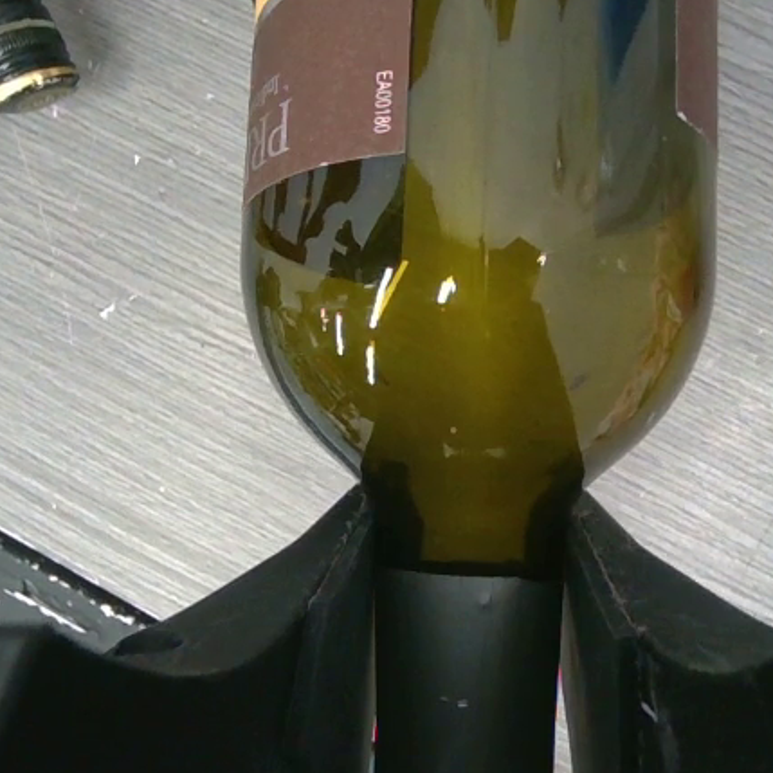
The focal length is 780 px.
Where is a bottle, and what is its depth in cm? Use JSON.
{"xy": [480, 170], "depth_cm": 9.3}
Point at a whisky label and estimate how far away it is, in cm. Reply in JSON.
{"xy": [332, 6], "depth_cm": 9.8}
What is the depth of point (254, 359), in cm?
28.4
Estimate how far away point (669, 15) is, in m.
0.100
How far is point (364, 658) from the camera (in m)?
0.116
